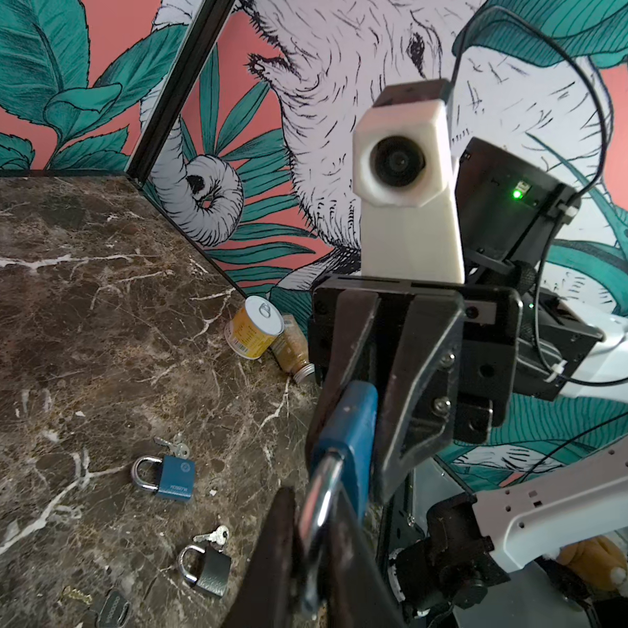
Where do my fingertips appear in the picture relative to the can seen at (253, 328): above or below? below
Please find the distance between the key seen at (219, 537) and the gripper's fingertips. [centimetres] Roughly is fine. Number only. 33
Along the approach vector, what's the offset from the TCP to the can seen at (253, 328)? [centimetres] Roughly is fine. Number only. 40
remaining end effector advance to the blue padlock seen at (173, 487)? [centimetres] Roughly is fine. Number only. 18
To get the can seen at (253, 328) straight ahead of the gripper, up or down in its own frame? down
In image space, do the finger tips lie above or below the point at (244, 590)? above
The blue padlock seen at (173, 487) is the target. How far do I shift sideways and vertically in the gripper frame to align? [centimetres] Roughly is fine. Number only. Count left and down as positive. [+13, +22]
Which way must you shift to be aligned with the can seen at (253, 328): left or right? left
